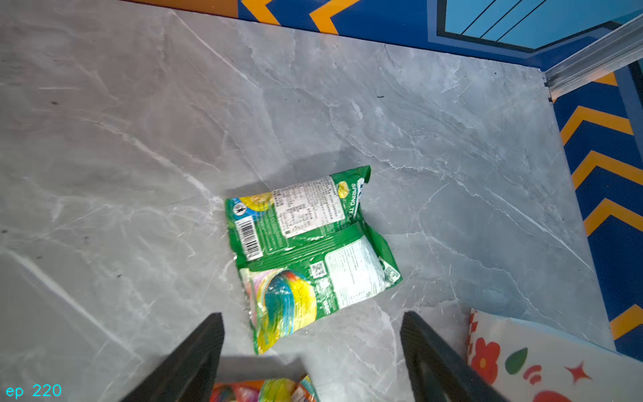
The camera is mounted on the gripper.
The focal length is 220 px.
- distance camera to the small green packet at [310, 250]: 21cm
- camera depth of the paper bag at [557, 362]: 17cm
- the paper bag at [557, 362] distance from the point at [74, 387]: 37cm
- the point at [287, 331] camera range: 21cm
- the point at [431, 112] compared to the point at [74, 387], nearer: the point at [74, 387]
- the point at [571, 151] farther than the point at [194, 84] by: 20cm
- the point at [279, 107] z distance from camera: 26cm
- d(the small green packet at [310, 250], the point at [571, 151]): 57cm
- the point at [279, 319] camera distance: 21cm
